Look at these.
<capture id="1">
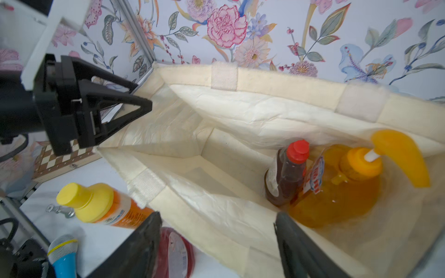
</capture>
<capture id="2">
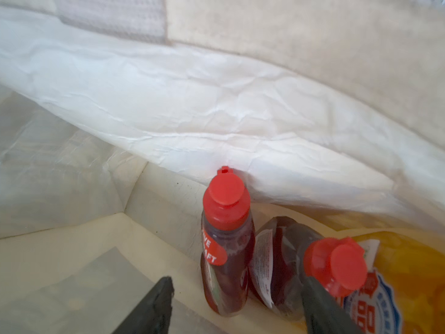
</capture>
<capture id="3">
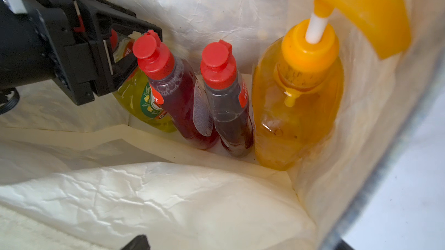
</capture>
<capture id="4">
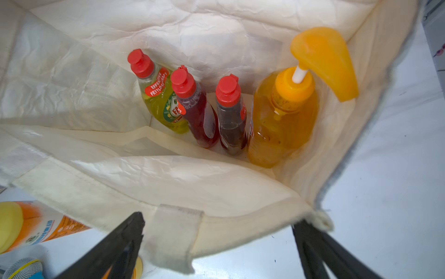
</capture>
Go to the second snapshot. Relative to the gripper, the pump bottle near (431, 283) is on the right.
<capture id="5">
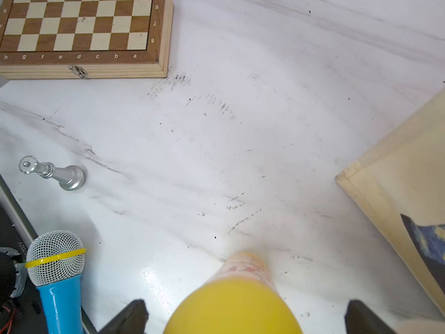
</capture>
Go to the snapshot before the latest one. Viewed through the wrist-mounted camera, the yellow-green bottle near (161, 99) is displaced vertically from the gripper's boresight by 0.8 inches up.
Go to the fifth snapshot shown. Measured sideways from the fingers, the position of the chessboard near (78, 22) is 9.2 inches to the left.
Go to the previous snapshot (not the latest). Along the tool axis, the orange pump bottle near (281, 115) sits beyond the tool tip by 3.8 inches.
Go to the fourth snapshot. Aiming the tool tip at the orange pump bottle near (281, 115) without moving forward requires 2.7 inches to the right and 1.2 inches up.
